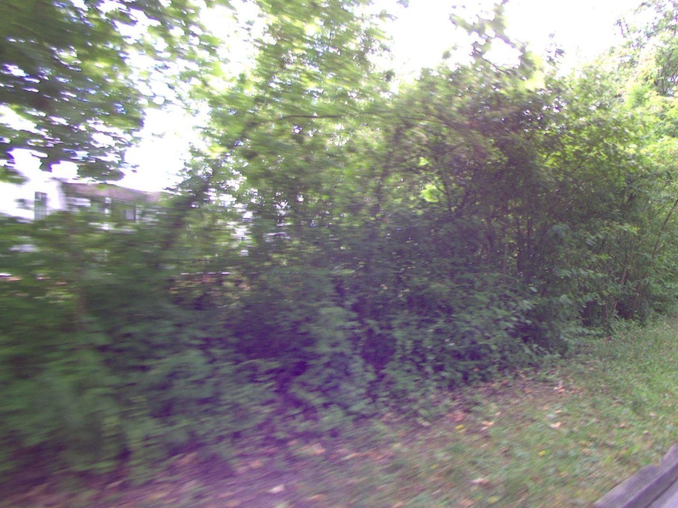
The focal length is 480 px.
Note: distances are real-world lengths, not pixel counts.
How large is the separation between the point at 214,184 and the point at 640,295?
950cm

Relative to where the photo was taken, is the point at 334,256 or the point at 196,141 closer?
the point at 196,141

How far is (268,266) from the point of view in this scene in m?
4.20

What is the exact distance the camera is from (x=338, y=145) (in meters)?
4.76

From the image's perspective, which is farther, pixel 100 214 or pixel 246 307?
pixel 246 307

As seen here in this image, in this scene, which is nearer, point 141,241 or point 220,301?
point 141,241

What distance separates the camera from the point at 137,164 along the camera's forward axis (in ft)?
11.4

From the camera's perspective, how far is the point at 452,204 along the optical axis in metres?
6.47

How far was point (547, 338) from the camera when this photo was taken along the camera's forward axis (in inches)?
262

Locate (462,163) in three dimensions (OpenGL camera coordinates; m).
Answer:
(1.55, 1.09, -6.02)

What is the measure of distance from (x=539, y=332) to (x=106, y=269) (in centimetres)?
638

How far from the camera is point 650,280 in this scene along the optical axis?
9885 millimetres

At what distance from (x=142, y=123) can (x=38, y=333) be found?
1.53 meters

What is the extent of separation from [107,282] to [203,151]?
4.28 ft

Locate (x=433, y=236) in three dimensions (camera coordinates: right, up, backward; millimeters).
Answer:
(1048, 186, -5319)

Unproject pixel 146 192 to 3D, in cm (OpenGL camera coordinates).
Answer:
(-121, 37, -311)

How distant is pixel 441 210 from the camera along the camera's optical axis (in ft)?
18.7

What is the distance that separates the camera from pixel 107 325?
3138mm

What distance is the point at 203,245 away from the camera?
4.13m

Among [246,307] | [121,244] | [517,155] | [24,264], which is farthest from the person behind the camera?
[517,155]

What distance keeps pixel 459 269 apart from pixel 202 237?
331 cm

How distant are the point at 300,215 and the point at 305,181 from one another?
437 mm

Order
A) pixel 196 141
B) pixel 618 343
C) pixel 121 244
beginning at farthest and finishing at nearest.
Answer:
pixel 618 343
pixel 196 141
pixel 121 244
